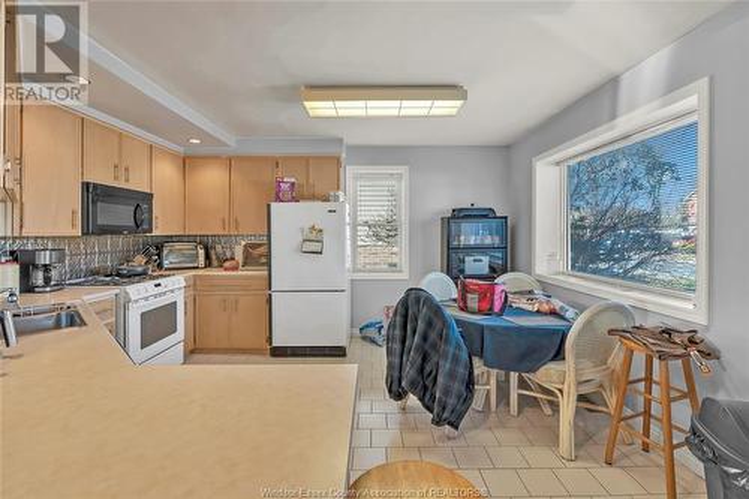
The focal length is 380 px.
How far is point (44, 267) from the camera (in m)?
2.611
